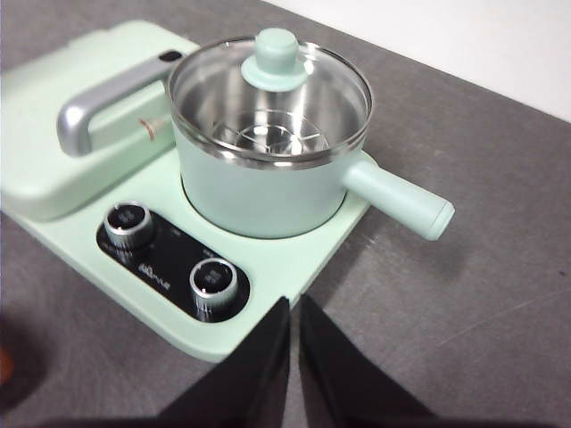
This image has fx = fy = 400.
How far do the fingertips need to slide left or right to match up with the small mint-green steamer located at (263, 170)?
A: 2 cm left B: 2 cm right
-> A
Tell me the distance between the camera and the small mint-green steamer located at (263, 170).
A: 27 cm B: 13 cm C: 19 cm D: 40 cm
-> A
